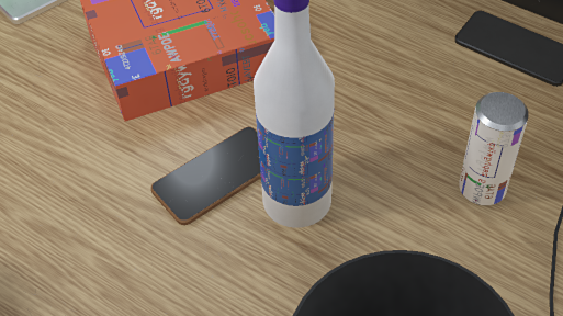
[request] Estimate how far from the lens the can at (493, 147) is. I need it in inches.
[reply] 31.9
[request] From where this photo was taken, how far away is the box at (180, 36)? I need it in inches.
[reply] 38.9
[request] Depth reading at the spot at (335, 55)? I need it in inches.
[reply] 41.3
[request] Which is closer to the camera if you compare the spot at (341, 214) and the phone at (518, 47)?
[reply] spot at (341, 214)
